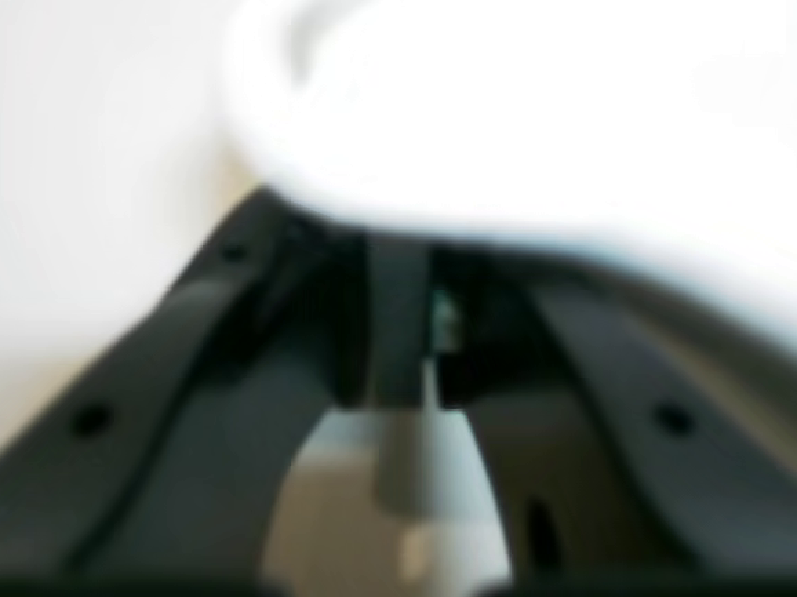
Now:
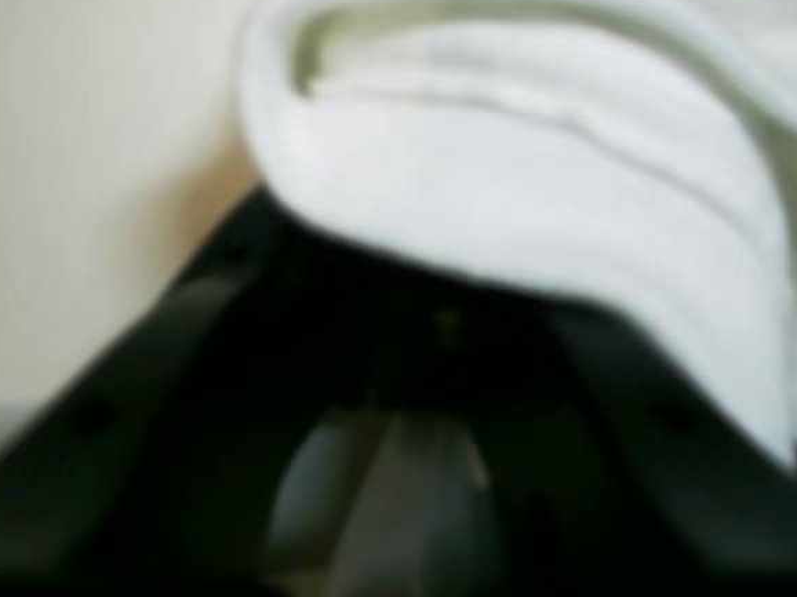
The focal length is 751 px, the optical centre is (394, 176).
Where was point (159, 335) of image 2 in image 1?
on the gripper
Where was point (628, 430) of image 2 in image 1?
on the gripper
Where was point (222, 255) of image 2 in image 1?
on the gripper
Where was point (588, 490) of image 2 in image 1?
on the gripper
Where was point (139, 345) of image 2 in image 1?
on the gripper
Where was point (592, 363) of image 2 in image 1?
on the gripper
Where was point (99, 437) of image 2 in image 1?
on the gripper
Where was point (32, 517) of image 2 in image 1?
on the gripper
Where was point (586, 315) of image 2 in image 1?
on the gripper
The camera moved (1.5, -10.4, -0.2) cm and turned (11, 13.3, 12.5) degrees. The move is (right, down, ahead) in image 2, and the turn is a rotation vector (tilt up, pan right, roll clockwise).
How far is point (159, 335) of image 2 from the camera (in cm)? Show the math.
Match in image 1: it moves with the camera, so can't triangulate
Depth by eye ≈ 7.4 cm
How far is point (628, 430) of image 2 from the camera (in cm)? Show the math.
Match in image 1: it moves with the camera, so can't triangulate
Depth by eye ≈ 6.3 cm
